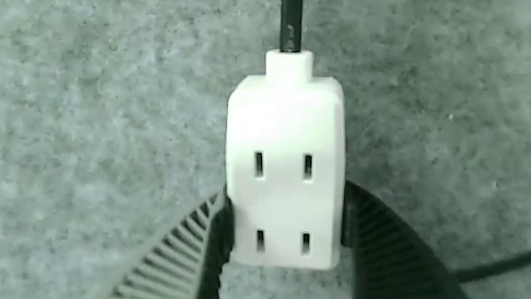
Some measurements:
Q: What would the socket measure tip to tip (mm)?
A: 56 mm.
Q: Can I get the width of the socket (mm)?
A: Probably around 30 mm.
